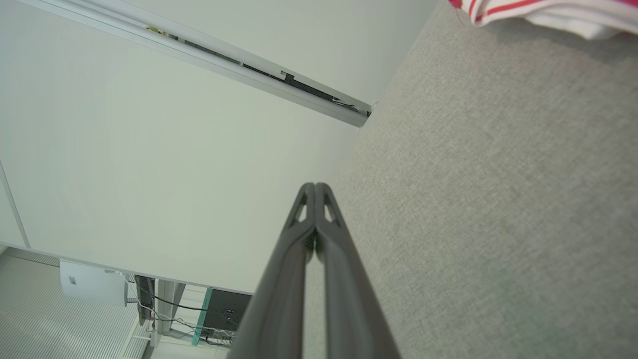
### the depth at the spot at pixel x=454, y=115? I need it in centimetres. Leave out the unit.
19.4

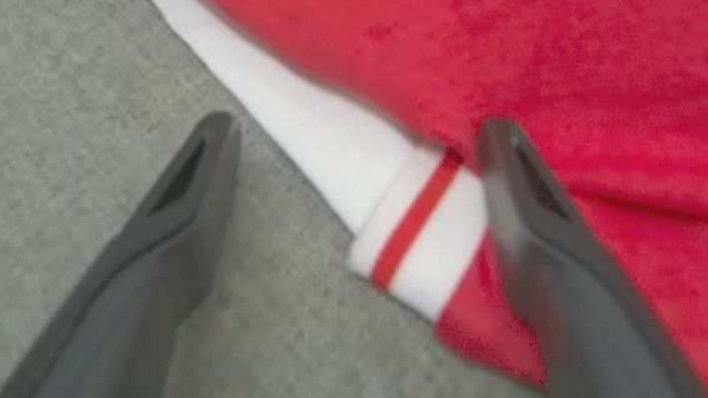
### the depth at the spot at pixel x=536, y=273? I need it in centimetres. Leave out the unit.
8.0

